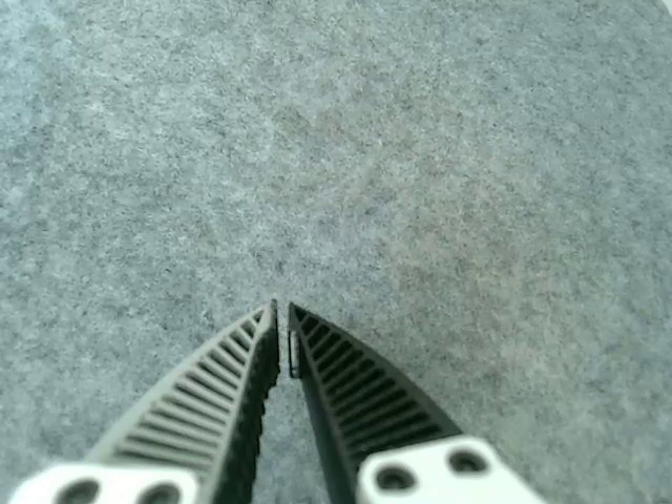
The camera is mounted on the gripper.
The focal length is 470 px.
Say whether the point at (x=205, y=489) is located less than 20 cm from the camera that shot this. Yes or no?
=> yes
is the point at (x=275, y=93) more distant from the lens than the point at (x=230, y=305)
Yes or no?
=> yes
i need the depth for the point at (x=243, y=384)
Answer in a sentence.
=> That's 9.9 cm.
Guess how far the point at (x=646, y=446) is from the lens. Tell me briefly.
=> Roughly 18.8 cm from the viewpoint.
Depth of the point at (x=392, y=183) from the viewer? Tell me briefly.
=> Somewhere near 19.9 cm.
Camera-to-point at (x=98, y=359) range? Tell me briefly.
=> Approximately 15.8 cm.
What's the spatial distance between the point at (x=275, y=93) and the point at (x=646, y=446)? Tell me briefly.
=> Estimated: 20.8 cm.
